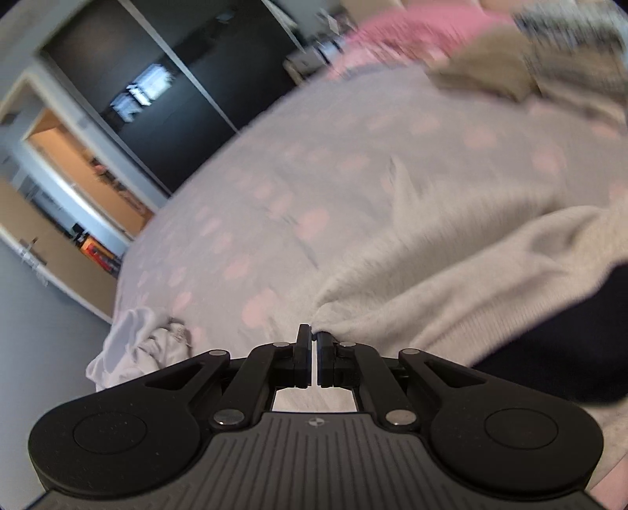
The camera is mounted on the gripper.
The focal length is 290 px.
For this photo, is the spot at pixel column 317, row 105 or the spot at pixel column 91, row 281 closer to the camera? The spot at pixel column 317, row 105.
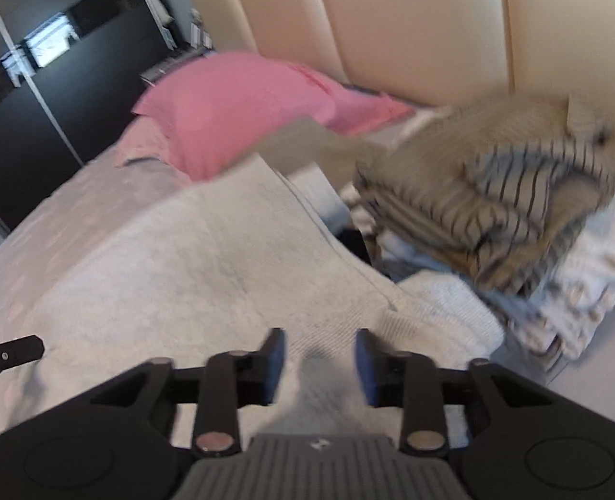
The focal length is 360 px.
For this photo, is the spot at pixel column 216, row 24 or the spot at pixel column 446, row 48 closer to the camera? The spot at pixel column 446, row 48.
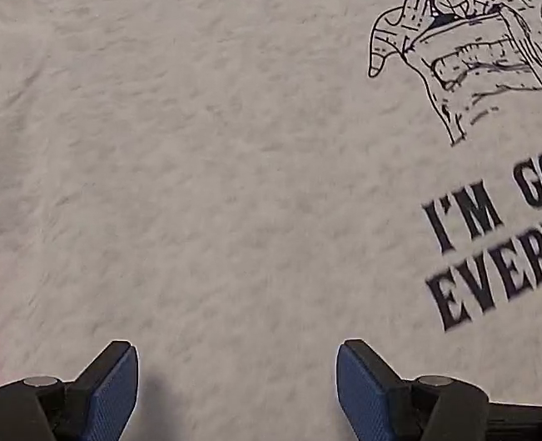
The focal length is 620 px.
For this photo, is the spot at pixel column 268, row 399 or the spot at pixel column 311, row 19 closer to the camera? The spot at pixel column 268, row 399.
